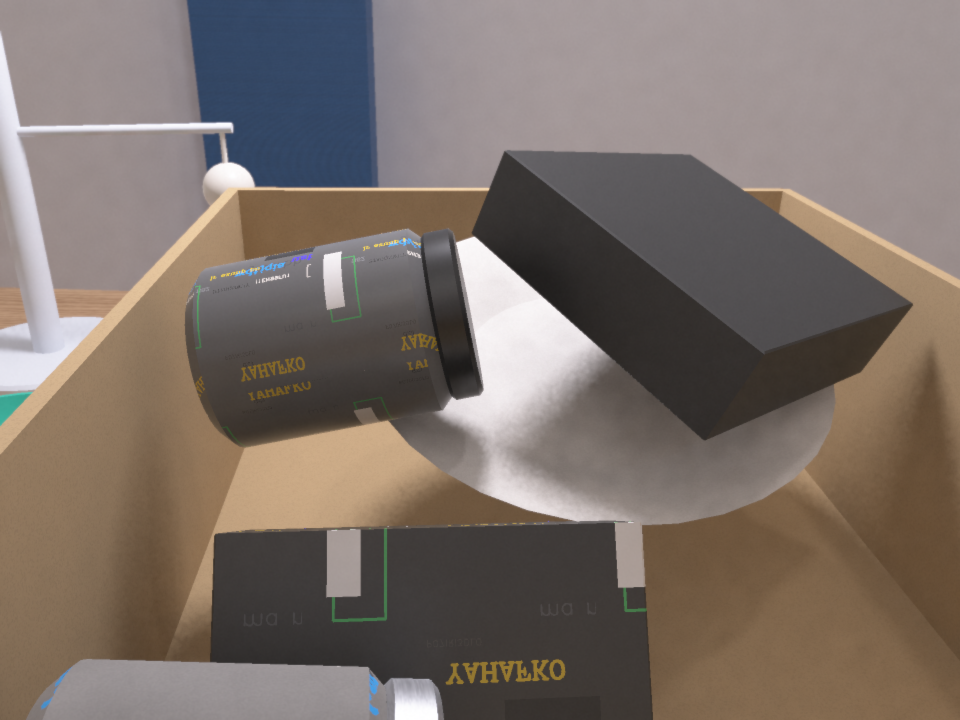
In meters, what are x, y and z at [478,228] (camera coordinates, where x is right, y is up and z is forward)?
(-0.001, 0.064, 0.403)

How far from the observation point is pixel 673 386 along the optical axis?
33.8 centimetres

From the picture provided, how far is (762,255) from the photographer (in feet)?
1.293

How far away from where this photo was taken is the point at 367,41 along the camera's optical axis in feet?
6.886

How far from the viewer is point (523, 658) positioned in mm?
294

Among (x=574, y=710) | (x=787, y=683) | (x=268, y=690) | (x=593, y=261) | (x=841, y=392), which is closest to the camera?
(x=268, y=690)

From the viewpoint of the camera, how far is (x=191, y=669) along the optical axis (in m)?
0.220

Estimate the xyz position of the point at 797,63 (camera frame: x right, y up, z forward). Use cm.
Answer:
(93.2, 87.0, 241.5)

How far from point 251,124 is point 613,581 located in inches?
83.38

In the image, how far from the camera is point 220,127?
2.074 feet

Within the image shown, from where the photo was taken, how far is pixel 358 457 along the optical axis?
1.857 ft

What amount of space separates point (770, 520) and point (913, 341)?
139 mm

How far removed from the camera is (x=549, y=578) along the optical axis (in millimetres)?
300

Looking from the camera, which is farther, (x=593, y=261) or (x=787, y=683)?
(x=787, y=683)

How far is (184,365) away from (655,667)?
0.282 meters

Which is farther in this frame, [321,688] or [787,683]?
[787,683]

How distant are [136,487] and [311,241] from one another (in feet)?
0.872
